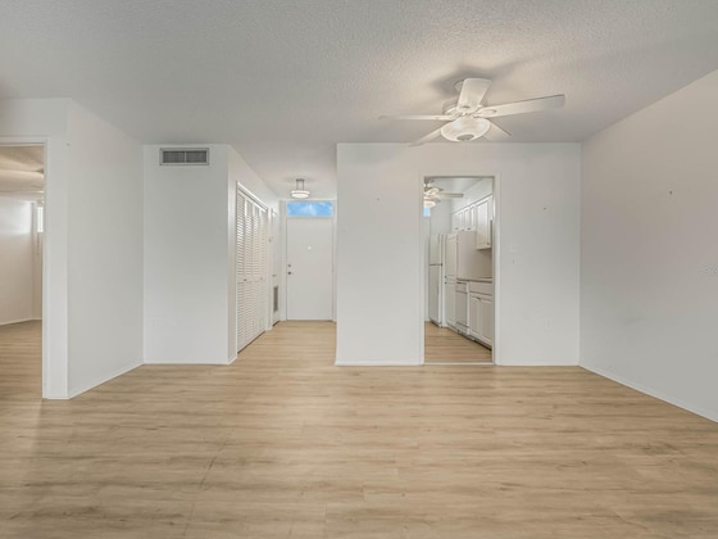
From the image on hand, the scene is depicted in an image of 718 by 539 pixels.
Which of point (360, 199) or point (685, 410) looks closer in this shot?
point (685, 410)

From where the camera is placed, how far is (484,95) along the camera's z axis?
2.87 metres

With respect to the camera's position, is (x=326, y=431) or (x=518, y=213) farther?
(x=518, y=213)

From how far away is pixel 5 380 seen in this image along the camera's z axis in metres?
3.44

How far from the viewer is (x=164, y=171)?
13.8ft

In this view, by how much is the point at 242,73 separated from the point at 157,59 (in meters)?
0.56

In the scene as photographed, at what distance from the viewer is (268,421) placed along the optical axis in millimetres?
2606

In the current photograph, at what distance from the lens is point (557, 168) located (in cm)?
440

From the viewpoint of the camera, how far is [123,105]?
3.17m

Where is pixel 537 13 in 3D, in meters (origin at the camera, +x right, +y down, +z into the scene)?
(0.97, -1.39, 2.13)

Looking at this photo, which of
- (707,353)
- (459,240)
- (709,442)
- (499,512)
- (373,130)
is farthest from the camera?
(459,240)

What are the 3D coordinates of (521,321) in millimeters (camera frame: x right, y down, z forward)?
(1804, 582, 4368)

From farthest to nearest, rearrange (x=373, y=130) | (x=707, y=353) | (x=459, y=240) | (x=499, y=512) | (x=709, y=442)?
(x=459, y=240), (x=373, y=130), (x=707, y=353), (x=709, y=442), (x=499, y=512)

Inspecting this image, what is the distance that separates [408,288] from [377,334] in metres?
0.62

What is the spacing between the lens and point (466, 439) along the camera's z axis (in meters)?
2.38

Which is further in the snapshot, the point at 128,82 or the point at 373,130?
the point at 373,130

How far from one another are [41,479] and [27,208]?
8.13 meters

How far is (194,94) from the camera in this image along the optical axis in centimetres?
298

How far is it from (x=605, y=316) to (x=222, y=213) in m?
4.18

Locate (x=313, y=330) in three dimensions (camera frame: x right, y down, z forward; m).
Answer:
(-0.82, 1.08, 6.72)

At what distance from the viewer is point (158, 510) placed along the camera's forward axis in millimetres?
1597

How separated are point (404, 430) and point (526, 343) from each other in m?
2.46

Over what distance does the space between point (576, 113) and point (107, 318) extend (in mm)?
4747
